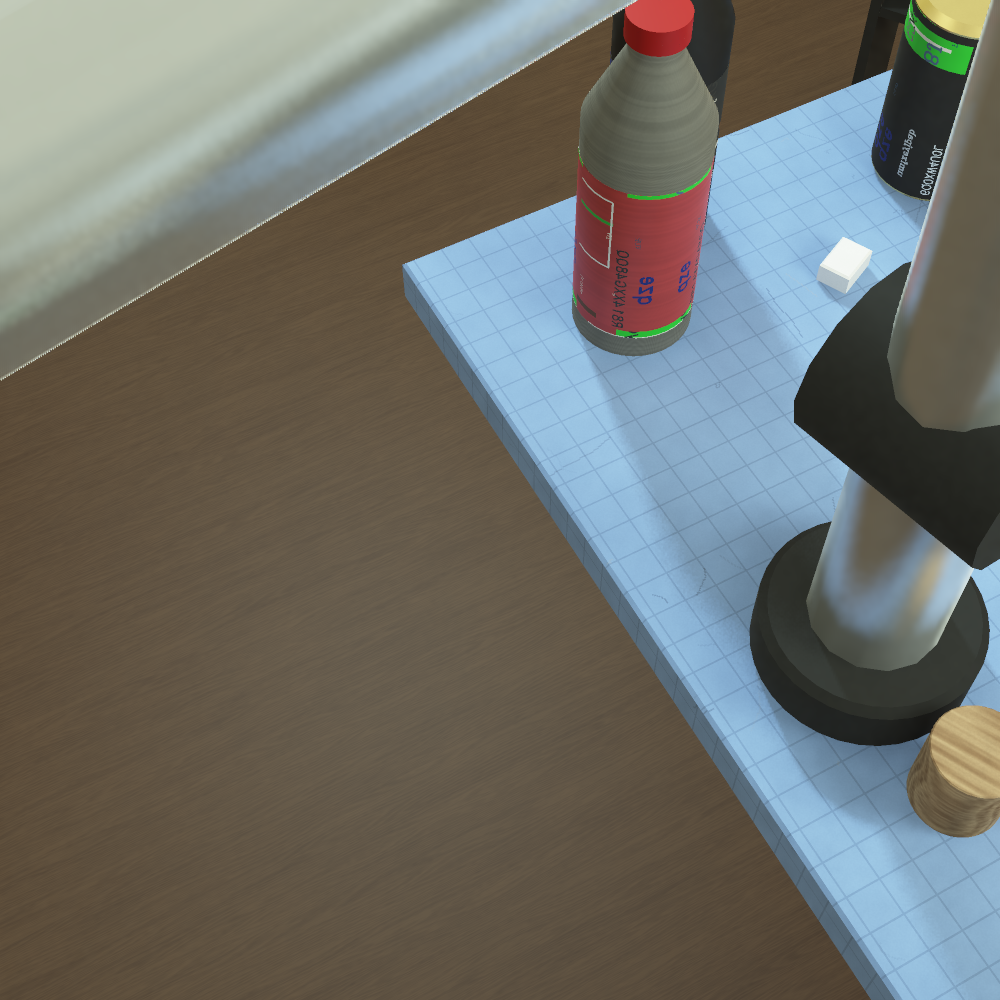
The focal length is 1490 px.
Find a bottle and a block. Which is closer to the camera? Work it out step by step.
Bottle: pixel (643, 186), depth: about 68.8 cm
Block: pixel (844, 265), depth: about 80.7 cm
Comparison: 68.8 < 80.7
Closer: bottle
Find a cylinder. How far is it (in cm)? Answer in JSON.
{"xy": [959, 773], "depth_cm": 61.1}
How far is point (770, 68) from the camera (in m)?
2.268
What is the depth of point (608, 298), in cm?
75.9
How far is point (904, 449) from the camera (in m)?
0.516
